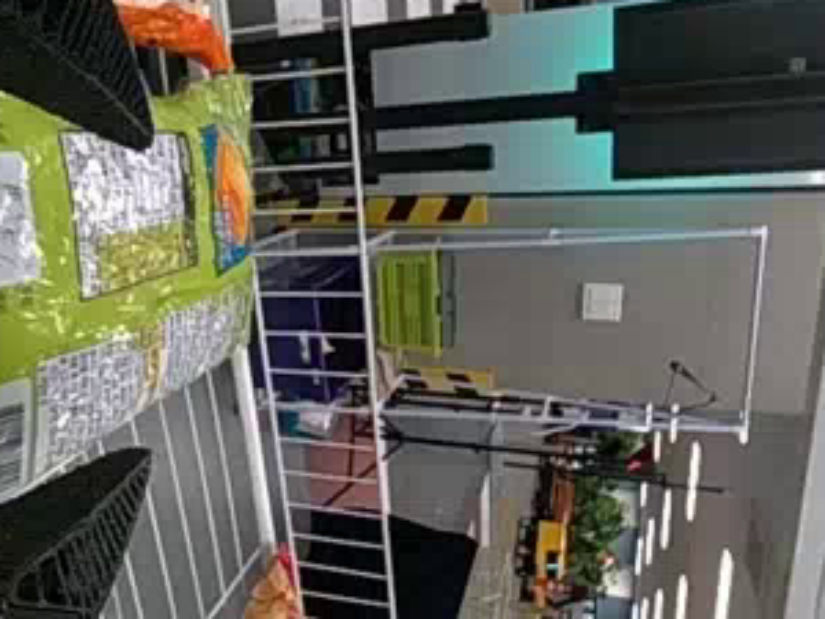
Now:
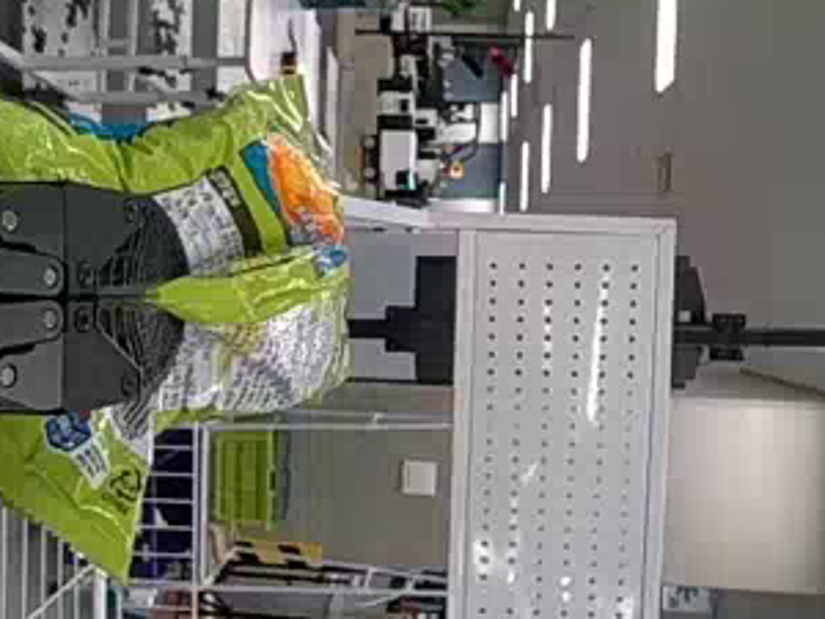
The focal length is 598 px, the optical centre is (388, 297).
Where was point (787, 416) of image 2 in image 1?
out of view
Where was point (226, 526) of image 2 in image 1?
[392, 353]
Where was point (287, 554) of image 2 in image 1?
[456, 382]
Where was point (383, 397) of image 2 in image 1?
[560, 210]
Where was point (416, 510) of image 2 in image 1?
[599, 336]
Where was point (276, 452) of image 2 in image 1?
[440, 275]
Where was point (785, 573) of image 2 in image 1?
out of view
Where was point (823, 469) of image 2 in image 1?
out of view
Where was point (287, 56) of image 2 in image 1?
out of view
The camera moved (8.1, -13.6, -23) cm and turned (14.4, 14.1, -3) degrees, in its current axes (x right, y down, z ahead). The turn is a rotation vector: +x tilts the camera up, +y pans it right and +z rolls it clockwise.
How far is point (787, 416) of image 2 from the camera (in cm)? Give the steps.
In image 1: out of view, so can't triangulate
Depth by eye ≈ 210.1 cm
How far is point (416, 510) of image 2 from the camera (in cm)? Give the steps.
In image 1: (599, 336)
Lens distortion: small
Without the rotation = (599, 336) rotated by (-14.4, -14.1, 3) degrees = (443, 494)
Parallax in x = 443 − 416 = 27 px
Pixels from centre = 443 − 388 = 55 px
Depth = (focal length × move right − pixels from centre × move ahead) ÷ parallax = (598 × 8.1 − 55 × (-23)) ÷ 27 = (4843.8 − (-1265)) ÷ 27 = 6108.8 ÷ 27 = 226.3 cm
